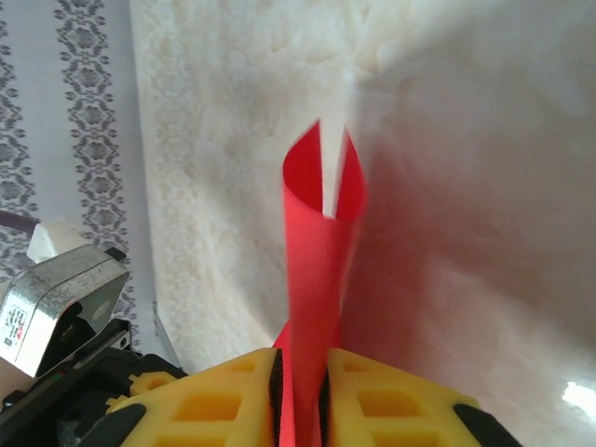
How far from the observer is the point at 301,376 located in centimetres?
7.8

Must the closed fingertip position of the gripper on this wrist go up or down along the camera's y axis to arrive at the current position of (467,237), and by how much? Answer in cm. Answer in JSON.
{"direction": "up", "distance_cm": 3.2}

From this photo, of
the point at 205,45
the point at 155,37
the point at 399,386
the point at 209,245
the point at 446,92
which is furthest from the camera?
the point at 155,37

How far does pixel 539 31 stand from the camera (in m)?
0.09

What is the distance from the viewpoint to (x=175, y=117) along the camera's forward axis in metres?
0.40

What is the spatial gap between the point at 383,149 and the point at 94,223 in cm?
65.4

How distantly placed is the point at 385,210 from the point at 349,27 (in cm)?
7.4

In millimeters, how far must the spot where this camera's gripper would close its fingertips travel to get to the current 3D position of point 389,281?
61

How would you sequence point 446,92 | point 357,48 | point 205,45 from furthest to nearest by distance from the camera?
point 205,45
point 357,48
point 446,92

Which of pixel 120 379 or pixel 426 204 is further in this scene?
pixel 120 379

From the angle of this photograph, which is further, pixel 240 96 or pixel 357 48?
pixel 240 96

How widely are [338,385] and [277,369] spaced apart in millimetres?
18

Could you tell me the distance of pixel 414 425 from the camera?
58 millimetres

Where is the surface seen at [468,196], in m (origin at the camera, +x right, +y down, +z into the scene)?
(0.051, -0.009, 0.108)

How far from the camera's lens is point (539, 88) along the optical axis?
88 mm

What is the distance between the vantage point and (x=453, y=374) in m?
0.12

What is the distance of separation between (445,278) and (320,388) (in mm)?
62

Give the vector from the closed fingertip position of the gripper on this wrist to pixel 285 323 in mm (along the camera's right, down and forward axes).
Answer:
(-8, 24, 132)

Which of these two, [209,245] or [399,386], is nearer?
[399,386]

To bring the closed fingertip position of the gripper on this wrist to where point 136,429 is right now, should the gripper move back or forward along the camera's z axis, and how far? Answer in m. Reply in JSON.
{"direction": "back", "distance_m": 0.036}

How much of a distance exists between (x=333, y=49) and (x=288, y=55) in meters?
0.04

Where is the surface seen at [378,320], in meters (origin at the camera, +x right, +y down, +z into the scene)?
(0.033, 0.038, 0.151)

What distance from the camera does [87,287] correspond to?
14.3 cm

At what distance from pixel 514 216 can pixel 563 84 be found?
3.3 centimetres

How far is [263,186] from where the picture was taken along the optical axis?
0.755 ft

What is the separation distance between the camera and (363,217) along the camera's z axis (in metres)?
0.15

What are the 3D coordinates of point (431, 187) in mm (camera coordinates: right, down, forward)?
(44, -13, 119)
